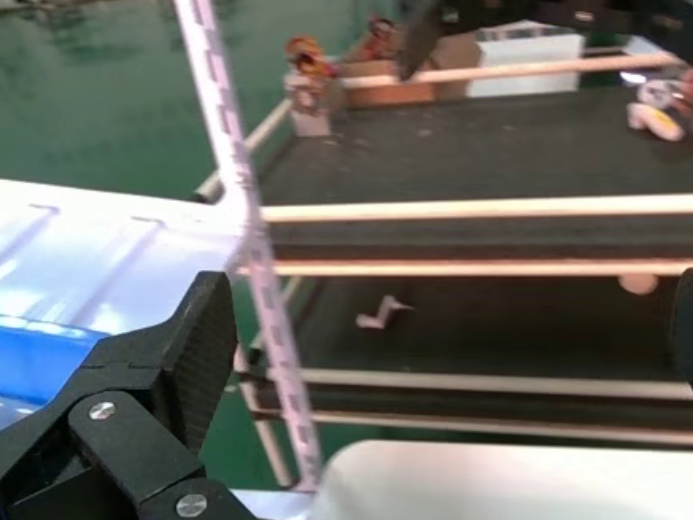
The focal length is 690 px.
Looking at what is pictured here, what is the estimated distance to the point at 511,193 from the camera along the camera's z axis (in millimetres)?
1263

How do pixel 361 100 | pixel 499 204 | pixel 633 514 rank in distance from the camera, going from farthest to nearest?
pixel 361 100 > pixel 499 204 > pixel 633 514

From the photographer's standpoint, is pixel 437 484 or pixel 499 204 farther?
pixel 499 204

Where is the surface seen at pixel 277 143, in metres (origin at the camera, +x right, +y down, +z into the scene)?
(-0.147, -0.257, 1.552)

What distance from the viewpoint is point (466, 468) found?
74.8 cm

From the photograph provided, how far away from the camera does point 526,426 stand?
1.285 meters

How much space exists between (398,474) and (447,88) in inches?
46.02

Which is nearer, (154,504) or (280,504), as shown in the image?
(154,504)

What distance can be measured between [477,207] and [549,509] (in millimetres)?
576

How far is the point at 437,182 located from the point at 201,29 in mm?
776

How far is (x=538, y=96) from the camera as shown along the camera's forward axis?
1636mm

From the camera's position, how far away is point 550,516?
2.271 ft

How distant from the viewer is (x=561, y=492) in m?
0.714

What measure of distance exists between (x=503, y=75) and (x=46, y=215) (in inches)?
48.43

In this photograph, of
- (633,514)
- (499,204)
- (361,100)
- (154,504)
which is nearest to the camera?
(154,504)

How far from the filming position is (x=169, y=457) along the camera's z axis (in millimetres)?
98

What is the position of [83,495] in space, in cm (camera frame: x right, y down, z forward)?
(-3.9, 3.5, 10.7)

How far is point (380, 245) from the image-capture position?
3.825 ft

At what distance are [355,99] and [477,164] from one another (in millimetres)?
457

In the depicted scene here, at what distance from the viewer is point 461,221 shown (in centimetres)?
116.7

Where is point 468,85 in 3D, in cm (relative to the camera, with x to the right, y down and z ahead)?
(31.0, -44.0, 171.7)

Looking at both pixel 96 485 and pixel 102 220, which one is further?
pixel 102 220

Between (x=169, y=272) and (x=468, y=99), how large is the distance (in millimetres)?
1160
